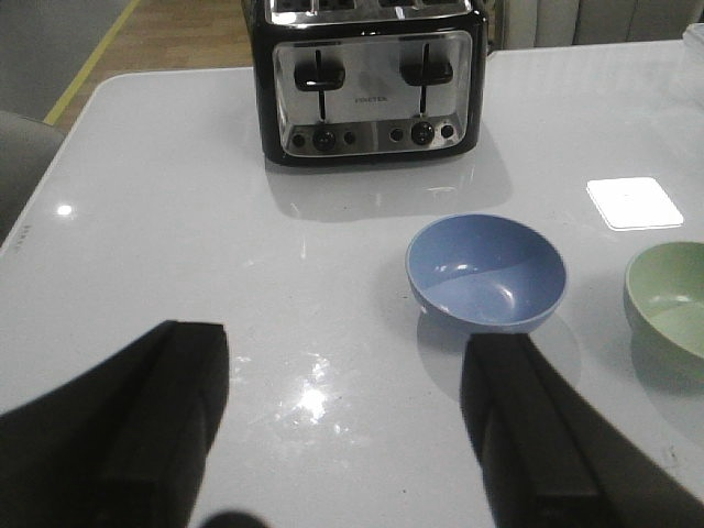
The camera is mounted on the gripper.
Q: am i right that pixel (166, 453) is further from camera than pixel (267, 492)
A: No
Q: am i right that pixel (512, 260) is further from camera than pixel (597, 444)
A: Yes
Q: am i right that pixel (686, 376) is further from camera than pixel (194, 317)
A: No
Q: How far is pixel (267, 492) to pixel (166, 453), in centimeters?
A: Approximately 34.2 cm
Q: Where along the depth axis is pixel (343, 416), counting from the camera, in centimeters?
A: Approximately 42.4 cm
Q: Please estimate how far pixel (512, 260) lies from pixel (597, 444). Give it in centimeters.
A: Approximately 44.8 cm
